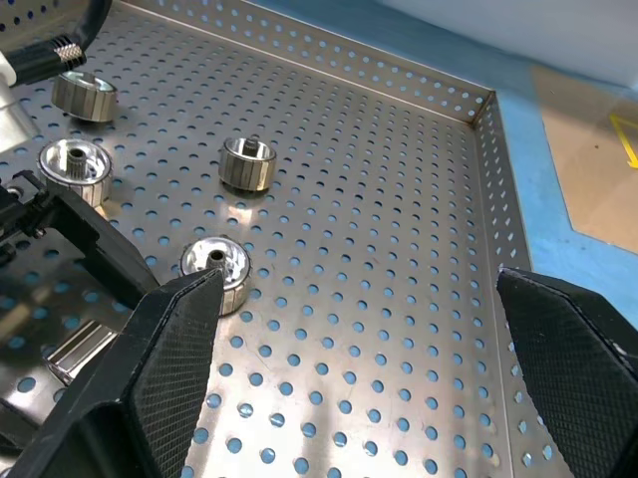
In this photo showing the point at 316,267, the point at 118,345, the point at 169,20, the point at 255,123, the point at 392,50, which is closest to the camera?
the point at 118,345

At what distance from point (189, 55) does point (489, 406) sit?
366 mm

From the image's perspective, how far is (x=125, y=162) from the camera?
0.832 ft

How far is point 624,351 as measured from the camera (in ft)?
0.202

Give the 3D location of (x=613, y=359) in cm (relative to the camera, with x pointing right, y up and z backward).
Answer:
(4.8, -1.9, -6.2)

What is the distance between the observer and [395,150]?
0.344 meters

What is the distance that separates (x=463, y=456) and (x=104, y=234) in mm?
198

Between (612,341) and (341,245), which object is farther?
(341,245)

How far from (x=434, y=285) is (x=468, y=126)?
0.223 meters

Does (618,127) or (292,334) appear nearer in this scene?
(292,334)

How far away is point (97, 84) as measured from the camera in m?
0.257

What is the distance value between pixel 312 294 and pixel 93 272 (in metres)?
0.116

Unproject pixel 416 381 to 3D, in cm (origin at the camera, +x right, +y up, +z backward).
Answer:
(5.5, -7.7, -21.0)

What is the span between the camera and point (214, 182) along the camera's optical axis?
0.866 feet

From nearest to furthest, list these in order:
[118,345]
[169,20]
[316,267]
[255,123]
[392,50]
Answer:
[118,345], [316,267], [255,123], [169,20], [392,50]

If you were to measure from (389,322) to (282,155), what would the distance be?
15.0cm

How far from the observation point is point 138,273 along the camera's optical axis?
6.94 inches

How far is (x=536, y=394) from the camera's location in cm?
8.2

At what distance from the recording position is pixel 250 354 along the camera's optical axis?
196mm

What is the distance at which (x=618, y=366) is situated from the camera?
61mm

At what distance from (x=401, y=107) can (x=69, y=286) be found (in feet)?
1.103

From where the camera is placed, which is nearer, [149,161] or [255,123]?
[149,161]

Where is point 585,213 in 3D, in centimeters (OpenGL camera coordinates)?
(24.4, 2.4, -34.8)
